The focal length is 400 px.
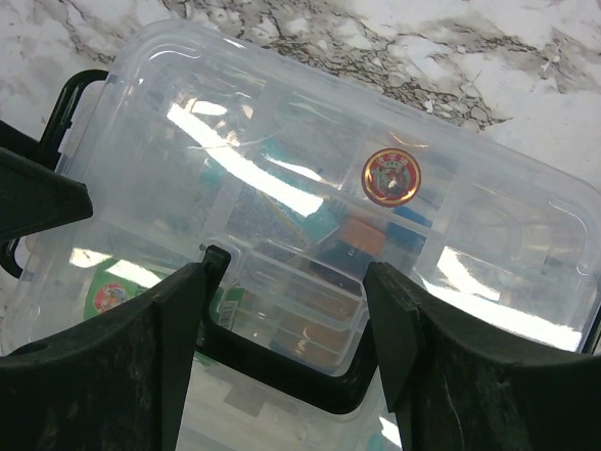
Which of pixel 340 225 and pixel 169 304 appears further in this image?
pixel 340 225

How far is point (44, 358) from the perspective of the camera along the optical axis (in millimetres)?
66

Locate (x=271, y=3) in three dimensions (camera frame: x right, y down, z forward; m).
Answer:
(-0.021, -0.163, 0.292)

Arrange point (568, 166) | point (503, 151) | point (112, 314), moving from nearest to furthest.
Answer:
point (112, 314), point (503, 151), point (568, 166)

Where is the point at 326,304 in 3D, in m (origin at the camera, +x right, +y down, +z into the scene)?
(0.010, 0.031, 0.157)

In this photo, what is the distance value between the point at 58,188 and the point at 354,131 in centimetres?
11.5

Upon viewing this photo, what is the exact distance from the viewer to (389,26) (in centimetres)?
28.6

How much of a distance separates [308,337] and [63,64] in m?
0.287

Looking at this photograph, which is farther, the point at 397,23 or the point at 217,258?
the point at 397,23

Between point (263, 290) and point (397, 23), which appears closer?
point (263, 290)

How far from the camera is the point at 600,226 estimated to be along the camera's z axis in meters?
0.149

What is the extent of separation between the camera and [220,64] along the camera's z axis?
162mm

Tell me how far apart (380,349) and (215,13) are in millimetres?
273

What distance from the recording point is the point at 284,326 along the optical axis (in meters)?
0.157

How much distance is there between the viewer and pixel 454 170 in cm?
15.8

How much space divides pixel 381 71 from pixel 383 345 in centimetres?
22.1

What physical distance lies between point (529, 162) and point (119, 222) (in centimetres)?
16.5

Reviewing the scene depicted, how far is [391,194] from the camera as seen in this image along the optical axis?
0.158 m

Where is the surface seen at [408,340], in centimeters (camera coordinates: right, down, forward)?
(2.6, 2.7, 9.6)

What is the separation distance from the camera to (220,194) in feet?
0.531

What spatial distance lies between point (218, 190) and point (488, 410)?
0.415 feet

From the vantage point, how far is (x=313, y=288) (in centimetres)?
15.8

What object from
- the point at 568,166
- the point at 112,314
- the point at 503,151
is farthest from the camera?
the point at 568,166
